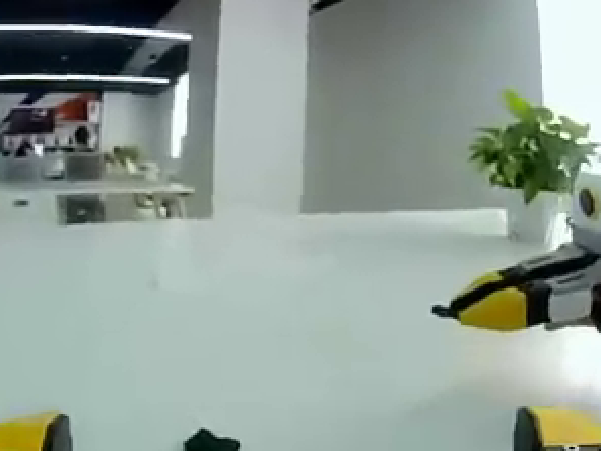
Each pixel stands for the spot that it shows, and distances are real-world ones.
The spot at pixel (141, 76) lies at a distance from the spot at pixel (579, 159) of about 5.3 metres.
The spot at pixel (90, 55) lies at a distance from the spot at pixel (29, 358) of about 5.8 metres.
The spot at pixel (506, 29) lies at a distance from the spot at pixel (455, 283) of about 2.5 metres.
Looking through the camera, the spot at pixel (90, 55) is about 4.9 metres away.
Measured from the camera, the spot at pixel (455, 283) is 0.6 metres away.
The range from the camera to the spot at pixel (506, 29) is 2.4 metres.
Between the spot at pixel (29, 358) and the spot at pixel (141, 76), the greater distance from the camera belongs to the spot at pixel (141, 76).
